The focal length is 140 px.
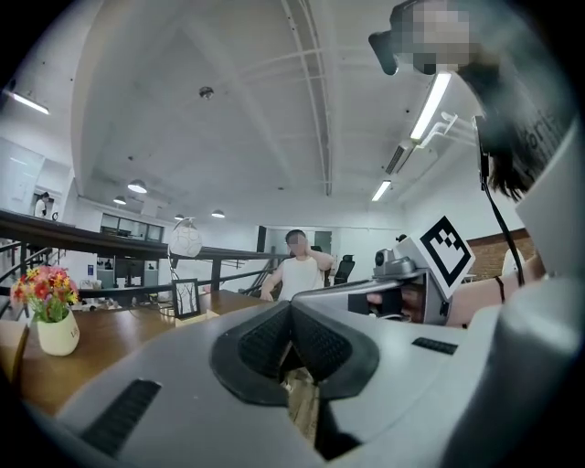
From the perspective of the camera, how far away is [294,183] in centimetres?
408.8

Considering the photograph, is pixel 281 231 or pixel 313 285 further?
pixel 281 231

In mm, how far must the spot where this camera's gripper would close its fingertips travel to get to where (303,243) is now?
1144

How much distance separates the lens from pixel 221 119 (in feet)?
6.580

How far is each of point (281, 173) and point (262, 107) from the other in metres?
1.868

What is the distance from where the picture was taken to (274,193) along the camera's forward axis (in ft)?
16.046

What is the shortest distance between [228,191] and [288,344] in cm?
528.4

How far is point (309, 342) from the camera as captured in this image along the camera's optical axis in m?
0.077

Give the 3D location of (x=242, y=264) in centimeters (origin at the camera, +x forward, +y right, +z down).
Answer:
(489.1, -175.7, 114.8)

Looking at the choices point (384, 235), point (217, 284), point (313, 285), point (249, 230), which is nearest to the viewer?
point (217, 284)

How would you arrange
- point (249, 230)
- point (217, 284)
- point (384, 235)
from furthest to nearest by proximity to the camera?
1. point (249, 230)
2. point (384, 235)
3. point (217, 284)

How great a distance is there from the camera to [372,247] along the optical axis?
414.0 centimetres

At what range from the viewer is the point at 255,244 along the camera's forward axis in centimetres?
517.8

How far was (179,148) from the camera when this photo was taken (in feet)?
8.338

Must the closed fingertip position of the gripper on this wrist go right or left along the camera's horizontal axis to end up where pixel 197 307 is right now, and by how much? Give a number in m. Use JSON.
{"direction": "left", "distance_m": 0.356}

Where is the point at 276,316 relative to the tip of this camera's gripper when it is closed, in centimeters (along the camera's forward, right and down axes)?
(-2.6, -1.7, 0.3)

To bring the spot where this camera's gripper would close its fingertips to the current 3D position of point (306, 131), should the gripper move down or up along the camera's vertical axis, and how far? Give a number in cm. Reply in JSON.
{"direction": "up", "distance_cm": 204.3}

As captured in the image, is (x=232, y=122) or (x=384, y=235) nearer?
(x=232, y=122)

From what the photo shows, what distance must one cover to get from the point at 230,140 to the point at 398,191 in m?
4.668

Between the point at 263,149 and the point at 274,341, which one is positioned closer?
the point at 274,341

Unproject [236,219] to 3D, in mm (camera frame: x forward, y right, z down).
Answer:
(5110, -2079, -534)

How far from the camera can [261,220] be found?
4.857 m

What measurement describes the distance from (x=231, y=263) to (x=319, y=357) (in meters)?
5.740

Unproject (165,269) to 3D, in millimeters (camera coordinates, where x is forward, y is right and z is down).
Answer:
(4196, -4814, 1381)

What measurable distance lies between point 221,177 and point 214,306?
168.50 inches

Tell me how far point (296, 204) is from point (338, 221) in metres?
1.559

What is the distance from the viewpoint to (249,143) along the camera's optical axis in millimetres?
2662
